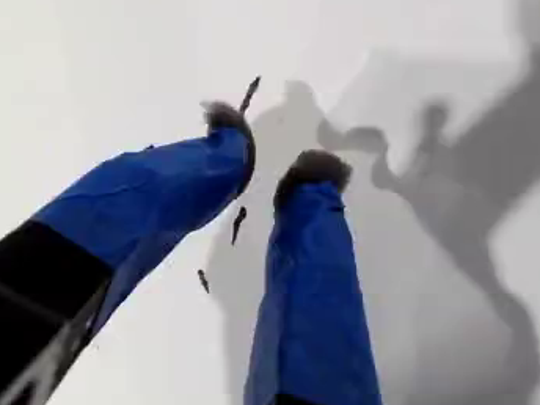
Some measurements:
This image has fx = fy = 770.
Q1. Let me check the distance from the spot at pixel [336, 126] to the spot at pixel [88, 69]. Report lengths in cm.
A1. ~7.5 centimetres.

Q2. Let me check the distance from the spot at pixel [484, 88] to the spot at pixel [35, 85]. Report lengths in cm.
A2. ~12.8 centimetres.

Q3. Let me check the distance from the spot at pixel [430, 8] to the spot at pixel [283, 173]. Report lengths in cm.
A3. ~5.2 centimetres.

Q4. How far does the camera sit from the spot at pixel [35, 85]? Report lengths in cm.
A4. ~22.5 centimetres.

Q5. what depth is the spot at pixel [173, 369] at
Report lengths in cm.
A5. ~21.7 centimetres.

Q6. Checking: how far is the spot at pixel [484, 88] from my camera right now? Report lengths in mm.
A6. ~167 millimetres.

